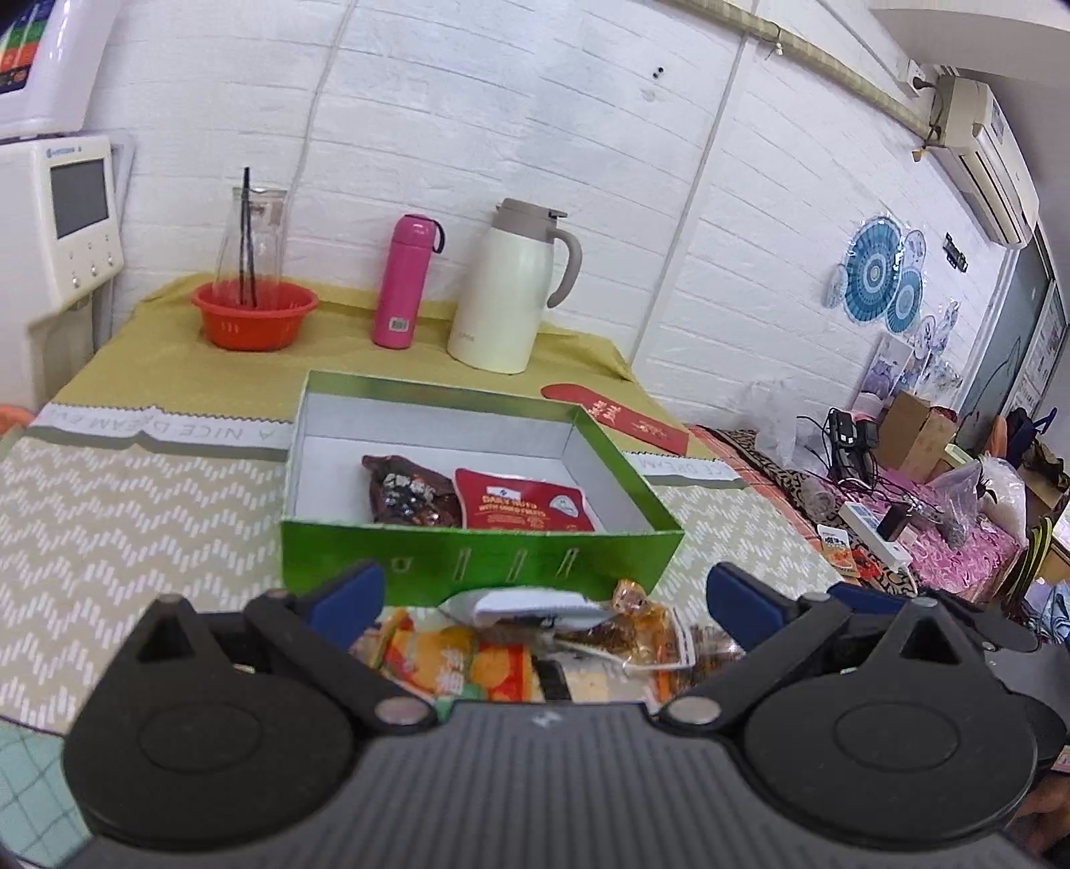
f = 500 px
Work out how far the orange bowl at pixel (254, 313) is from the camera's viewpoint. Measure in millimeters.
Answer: 502 millimeters
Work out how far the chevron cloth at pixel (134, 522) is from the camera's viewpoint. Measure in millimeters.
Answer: 261 millimeters
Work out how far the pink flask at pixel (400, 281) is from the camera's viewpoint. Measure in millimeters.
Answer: 665 millimeters
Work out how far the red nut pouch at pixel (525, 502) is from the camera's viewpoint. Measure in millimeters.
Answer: 421 millimeters
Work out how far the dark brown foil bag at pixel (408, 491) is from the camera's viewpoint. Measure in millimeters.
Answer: 376 millimeters
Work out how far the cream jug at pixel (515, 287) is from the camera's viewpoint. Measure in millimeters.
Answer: 692 millimeters
